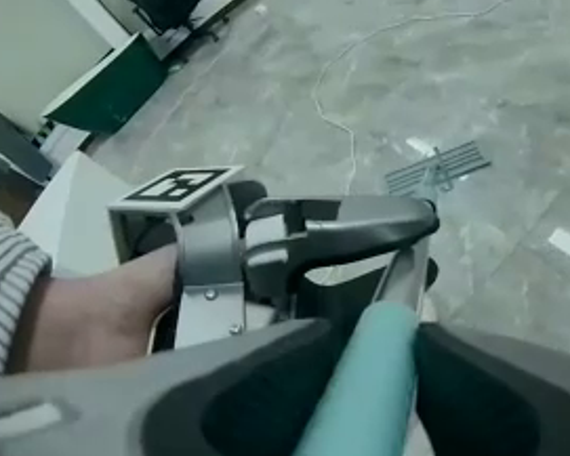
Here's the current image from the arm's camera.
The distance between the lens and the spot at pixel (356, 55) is 1.44 m.
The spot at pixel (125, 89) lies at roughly 2.95 m from the camera.
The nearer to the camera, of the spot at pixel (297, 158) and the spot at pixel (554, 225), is the spot at pixel (554, 225).
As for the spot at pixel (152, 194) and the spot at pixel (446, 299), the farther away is the spot at pixel (446, 299).
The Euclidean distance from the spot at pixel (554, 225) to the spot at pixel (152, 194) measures 0.88 m.
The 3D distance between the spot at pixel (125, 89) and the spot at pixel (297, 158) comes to 2.55 m.
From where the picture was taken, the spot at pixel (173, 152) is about 2.09 m away.
